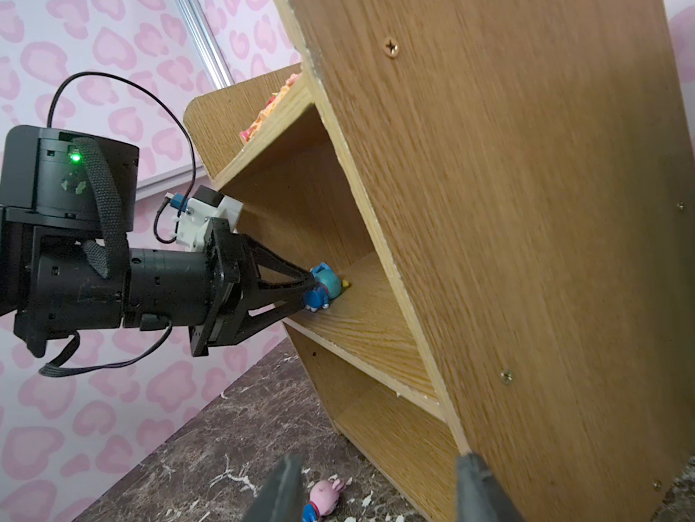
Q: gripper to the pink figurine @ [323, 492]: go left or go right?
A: Left.
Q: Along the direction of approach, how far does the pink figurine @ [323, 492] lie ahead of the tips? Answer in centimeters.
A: It's 18.4cm.
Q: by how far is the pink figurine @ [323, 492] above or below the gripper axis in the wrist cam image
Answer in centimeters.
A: Offset is 28.0cm down.
